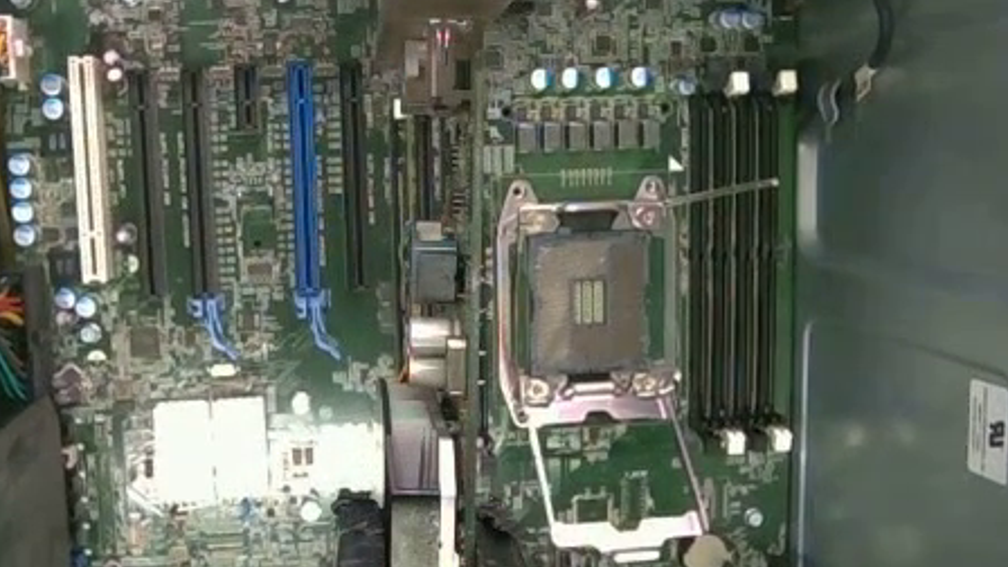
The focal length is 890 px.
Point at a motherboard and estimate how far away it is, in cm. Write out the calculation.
Position in the image: (266, 237)
Edge pixels: (50, 321), (788, 246)
Size in the image = √((788 − 50)² + (321 − 246)²) = 742 px
True size ≈ 30.4 cm
Distance from the camera = focal length × true size ÷ size in the image = 890 × 30.4 ÷ 742 = 36.5 cm
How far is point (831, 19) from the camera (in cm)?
34.1
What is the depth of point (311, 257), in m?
0.354
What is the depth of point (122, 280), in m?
0.350
